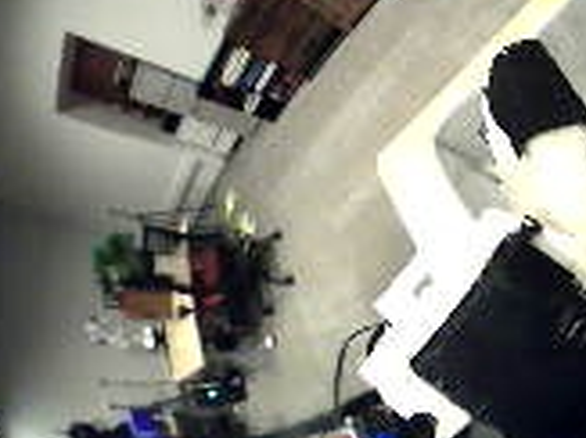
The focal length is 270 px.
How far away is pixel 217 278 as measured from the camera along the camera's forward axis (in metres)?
1.927

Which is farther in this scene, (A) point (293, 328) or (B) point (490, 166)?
(A) point (293, 328)

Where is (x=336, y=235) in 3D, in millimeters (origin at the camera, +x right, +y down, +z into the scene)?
(264, 106, 1735)

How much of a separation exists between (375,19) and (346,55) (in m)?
0.362

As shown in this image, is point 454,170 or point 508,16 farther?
point 508,16

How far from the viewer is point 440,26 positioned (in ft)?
3.653

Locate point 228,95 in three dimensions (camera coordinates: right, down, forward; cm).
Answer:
(-64.3, -108.7, 236.8)

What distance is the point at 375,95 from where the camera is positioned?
1.522 m

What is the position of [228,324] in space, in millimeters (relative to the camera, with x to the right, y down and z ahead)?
(-570, 904, 2379)

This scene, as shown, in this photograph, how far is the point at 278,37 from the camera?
6.043 ft

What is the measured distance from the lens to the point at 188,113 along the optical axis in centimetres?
256.2

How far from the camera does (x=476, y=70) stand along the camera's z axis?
1.050 feet

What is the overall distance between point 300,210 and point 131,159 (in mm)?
2221

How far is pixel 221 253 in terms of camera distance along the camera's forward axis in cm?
224.3

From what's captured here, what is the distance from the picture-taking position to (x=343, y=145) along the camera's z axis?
174.0 centimetres

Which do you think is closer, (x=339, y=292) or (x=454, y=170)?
(x=454, y=170)

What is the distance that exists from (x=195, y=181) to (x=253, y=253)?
153.6 cm

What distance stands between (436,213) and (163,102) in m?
2.694

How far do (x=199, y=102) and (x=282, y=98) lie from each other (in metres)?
0.808

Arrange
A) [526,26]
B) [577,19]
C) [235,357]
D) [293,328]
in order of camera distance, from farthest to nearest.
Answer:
[235,357] > [293,328] > [526,26] > [577,19]

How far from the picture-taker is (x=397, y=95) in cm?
137.4

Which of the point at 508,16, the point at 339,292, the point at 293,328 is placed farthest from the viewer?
the point at 293,328

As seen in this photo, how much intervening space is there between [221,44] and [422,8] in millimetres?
1586
